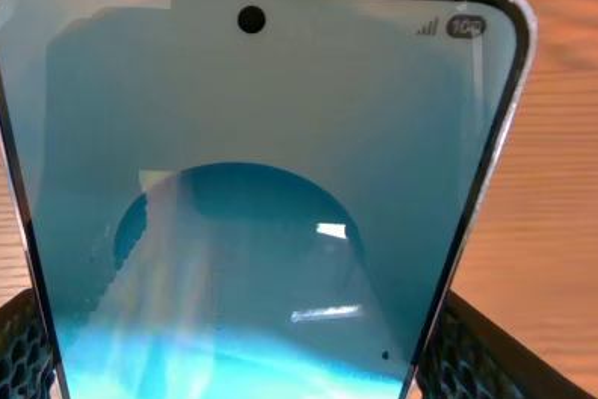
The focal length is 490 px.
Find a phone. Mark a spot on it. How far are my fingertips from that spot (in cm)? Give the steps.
Where the fingertips would meet: at (223, 322), depth ≈ 9.5 cm
Phone: at (252, 112), depth ≈ 7.1 cm
Forward = object depth − fingertip depth = 7.1 − 9.5 = -2.4 cm
Right of the fingertips ≈ 0.4 cm
Down from the fingertips ≈ -3.9 cm
Distance = √(forward² + right² + down²) = √((-2.4)² + 0.4² + (-3.9)²) = 4.6 cm
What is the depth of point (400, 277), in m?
0.084
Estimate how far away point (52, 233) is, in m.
0.082
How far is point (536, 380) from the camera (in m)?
0.064
